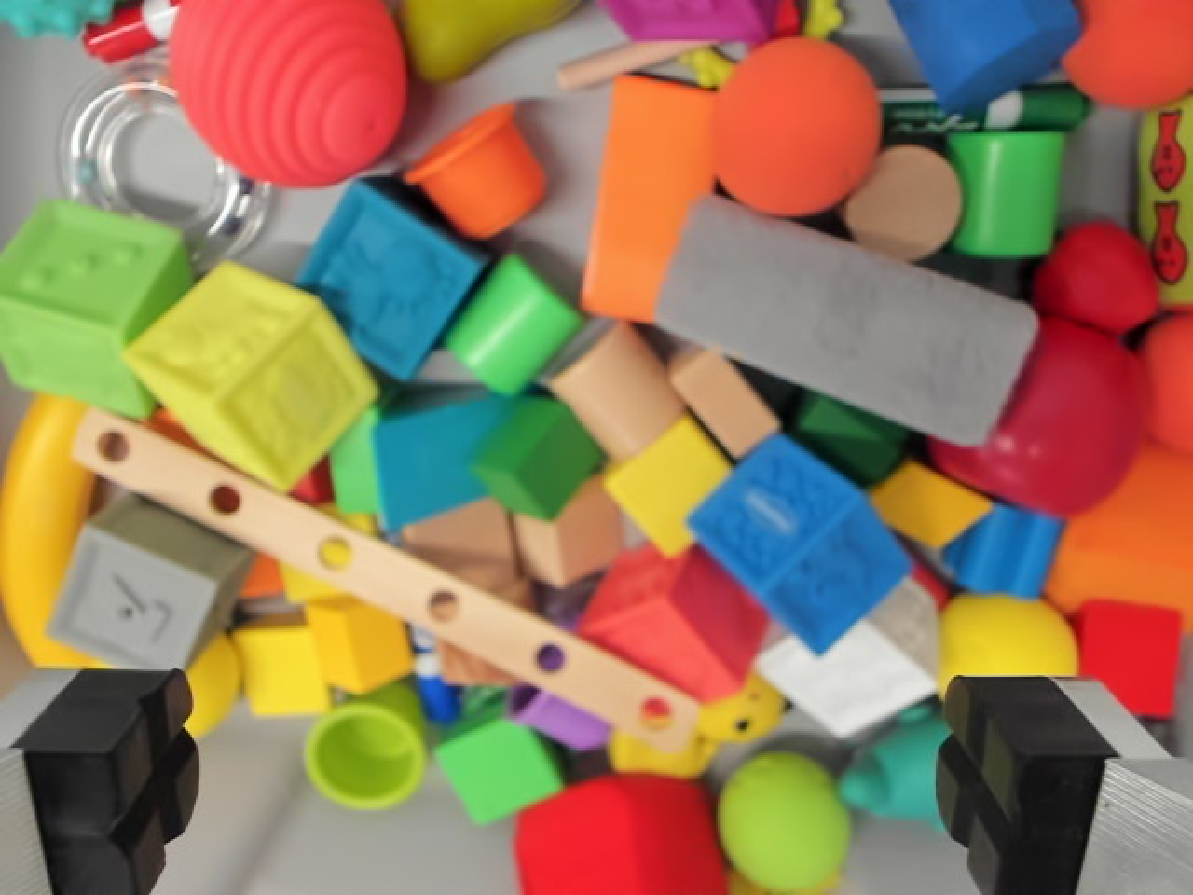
In terms of depth, which comes first from the camera: the red block at (623, 836) or the red ribbed ball at (287, 84)? The red ribbed ball
Camera distance of the green ball at (785, 821) in millimetres? Roughly is fine. Write numbers in words. Four hundred thirty millimetres
need width of the lime cup
Give it in millimetres. Roughly is fine. Write numbers in words. Fifty-six millimetres
Let me know the depth of the orange slab. Give it in millimetres. Roughly is fine. Write numbers in words. Three hundred seventy-two millimetres
